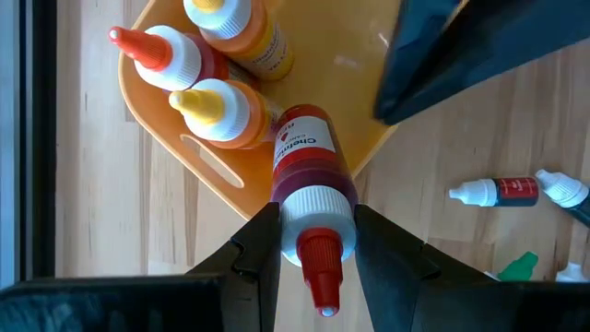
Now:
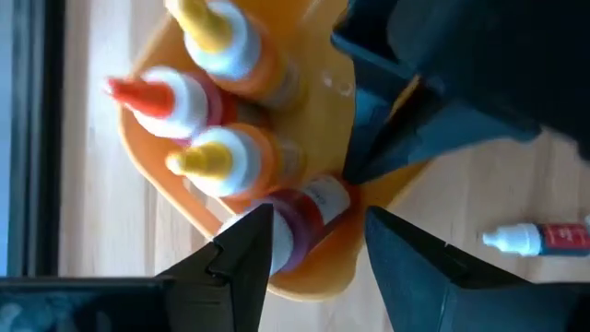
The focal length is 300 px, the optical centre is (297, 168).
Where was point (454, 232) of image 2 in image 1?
[425, 191]
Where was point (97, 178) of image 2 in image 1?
[91, 143]
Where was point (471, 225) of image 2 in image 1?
[440, 183]
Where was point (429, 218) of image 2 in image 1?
[402, 176]
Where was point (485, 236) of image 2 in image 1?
[451, 191]
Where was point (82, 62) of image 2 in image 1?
[74, 29]
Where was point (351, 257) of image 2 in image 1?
hidden
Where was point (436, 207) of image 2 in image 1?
[409, 165]
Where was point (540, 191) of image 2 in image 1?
[499, 150]
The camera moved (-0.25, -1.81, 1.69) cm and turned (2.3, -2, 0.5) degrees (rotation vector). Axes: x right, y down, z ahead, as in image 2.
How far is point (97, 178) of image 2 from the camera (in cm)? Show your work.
In image 1: (91, 143)
Lens distortion: small
With the camera's turn undone = (91, 143) rotated by (-2.3, 2, -0.5) degrees = (106, 157)
Disparity in y = 157 - 178 = -21 px
Pixels from centre = 157 - 168 = -11 px
Depth = (focal length * move down - pixels from centre * move ahead) / disparity = (300 * (-1.81) - (-11) * 1.69) / (-21) = (-543 - (-18.59)) / (-21) = -524.41 / (-21) = 25.0 cm
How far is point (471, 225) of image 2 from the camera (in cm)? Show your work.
In image 1: (440, 183)
Lens distortion: small
With the camera's turn undone = (440, 183) rotated by (-2.3, 2, -0.5) degrees = (454, 194)
Disparity in y = 194 - 225 = -31 px
Pixels from centre = 194 - 168 = 26 px
Depth = (focal length * move down - pixels from centre * move ahead) / disparity = (300 * (-1.81) - 26 * 1.69) / (-31) = (-543 - 43.94) / (-31) = -586.94 / (-31) = 18.9 cm
